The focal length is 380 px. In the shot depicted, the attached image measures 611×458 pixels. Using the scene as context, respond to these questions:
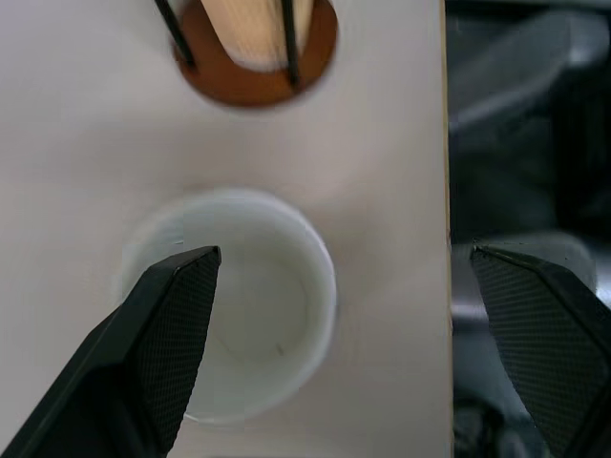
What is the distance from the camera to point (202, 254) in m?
0.09

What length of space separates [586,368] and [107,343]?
7.9 cm

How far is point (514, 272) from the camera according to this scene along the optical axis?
8.4 centimetres

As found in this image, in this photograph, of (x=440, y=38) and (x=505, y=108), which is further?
(x=505, y=108)

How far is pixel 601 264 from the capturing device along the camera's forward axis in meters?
0.31

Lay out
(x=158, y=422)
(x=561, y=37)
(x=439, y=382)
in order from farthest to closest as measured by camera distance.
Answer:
(x=561, y=37)
(x=439, y=382)
(x=158, y=422)

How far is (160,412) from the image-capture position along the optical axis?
0.217 ft

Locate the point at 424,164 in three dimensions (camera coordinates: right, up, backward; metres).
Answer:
(0.073, 0.040, -0.230)

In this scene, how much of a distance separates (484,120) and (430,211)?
31.6 centimetres

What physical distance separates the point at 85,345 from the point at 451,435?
0.675ft

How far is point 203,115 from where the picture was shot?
9.22 inches

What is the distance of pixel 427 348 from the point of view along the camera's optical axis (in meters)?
0.21

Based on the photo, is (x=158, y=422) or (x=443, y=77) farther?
(x=443, y=77)

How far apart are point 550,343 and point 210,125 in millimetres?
211

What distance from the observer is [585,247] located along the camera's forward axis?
32.1 cm

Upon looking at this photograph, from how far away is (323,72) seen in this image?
234mm

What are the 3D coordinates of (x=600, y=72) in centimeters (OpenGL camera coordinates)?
(26.7, 14.3, -33.7)

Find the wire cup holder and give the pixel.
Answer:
(250, 89)
